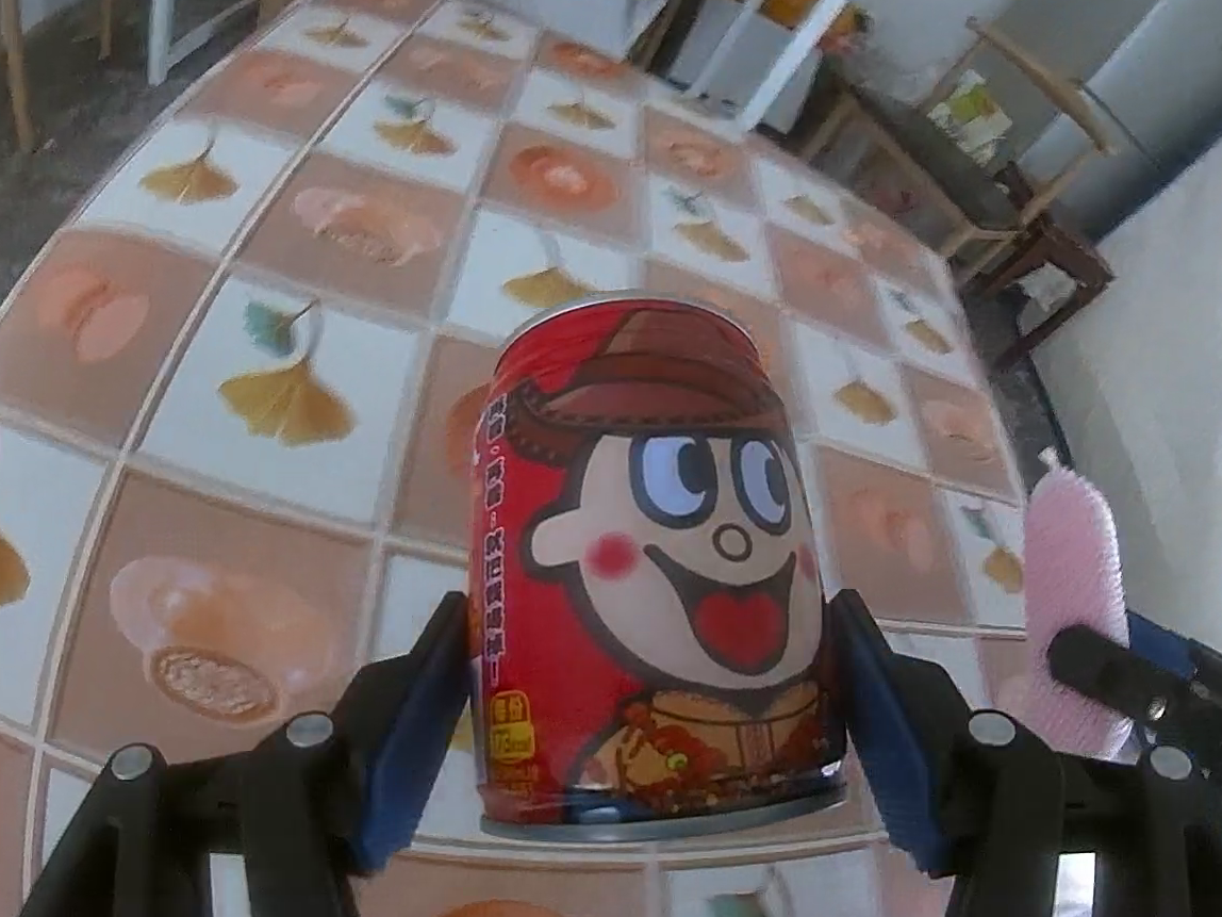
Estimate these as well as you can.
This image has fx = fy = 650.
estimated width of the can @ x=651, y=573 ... 6 cm.
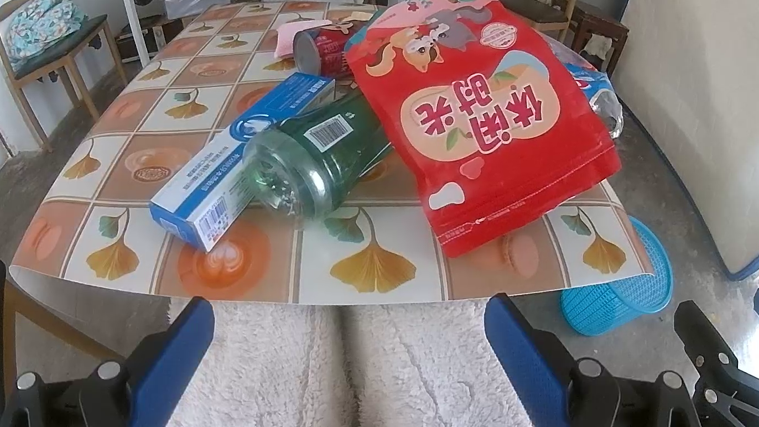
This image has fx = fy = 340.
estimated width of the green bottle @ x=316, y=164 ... 6 cm.
